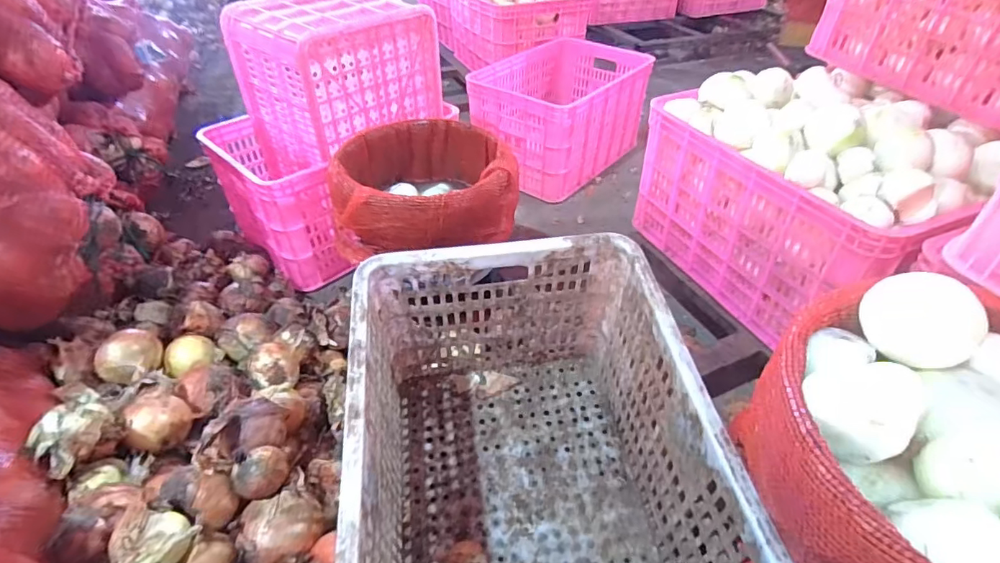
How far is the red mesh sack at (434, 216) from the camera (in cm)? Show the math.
Edges: (328, 187), (519, 187)
Physical size ≈ 35.5 cm
Size in pixels = 519 - 328 = 191 px
Focal length ≈ 500 px
Distance = focal length × physical size / size in pixels = 500 × 35.5 / 191 = 92.9 cm
